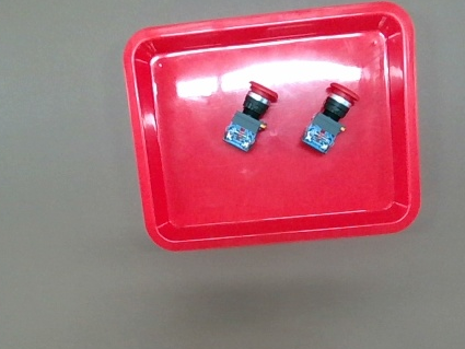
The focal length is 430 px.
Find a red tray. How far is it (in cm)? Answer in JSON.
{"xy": [210, 195], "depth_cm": 53.5}
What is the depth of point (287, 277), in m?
0.550
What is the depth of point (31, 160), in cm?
53.6
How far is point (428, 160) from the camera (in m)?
0.520
